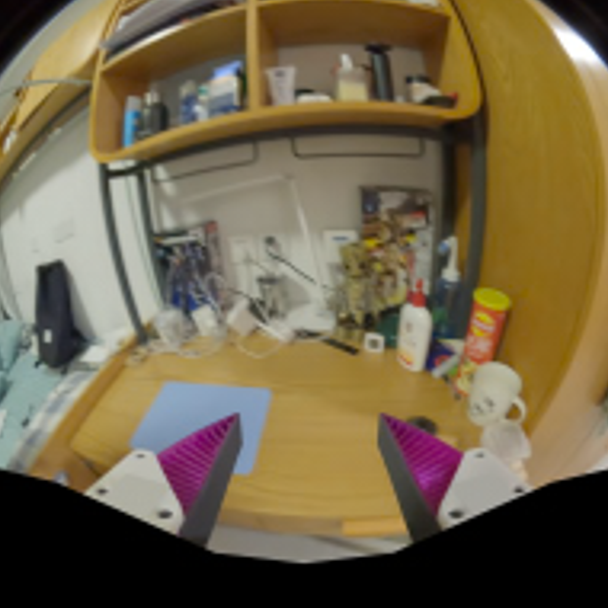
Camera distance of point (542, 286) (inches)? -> It's about 12.8 in away.
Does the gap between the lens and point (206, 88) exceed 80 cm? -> no
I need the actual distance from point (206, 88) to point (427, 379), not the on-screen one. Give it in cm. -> Best guess: 79.0 cm.
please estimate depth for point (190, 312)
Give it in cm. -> About 83.9 cm.
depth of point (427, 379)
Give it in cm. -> 54.3 cm.
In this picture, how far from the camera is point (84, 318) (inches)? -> About 40.4 in from the camera.
